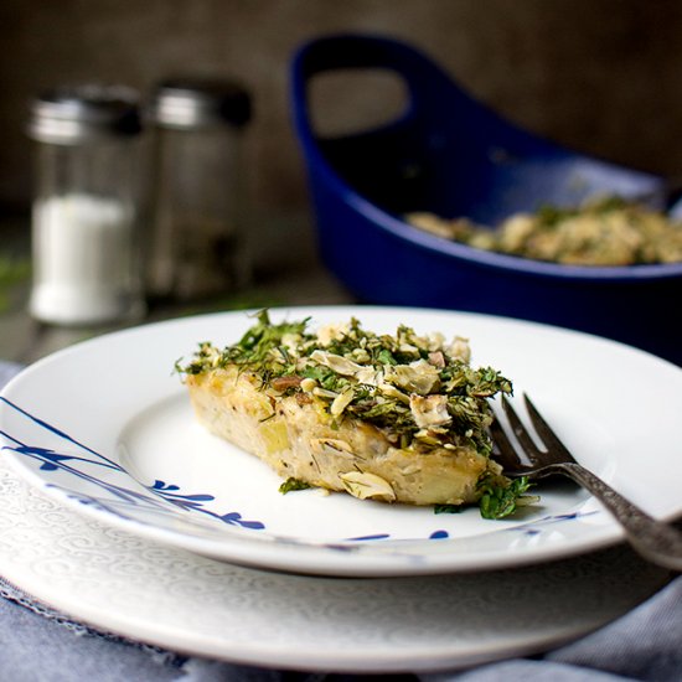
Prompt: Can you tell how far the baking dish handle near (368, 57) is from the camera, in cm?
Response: 77.8 cm or so.

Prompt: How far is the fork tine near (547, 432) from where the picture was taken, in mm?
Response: About 506 mm from the camera.

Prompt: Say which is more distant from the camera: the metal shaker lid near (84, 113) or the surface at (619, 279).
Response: The metal shaker lid near (84, 113), by depth.

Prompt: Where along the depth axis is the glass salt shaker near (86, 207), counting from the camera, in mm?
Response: I'd estimate 740 mm.

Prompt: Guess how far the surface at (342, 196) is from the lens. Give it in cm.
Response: Its depth is about 68.8 cm.

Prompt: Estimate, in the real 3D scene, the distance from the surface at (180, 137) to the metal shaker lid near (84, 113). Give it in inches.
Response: Roughly 2.9 in in a straight line.

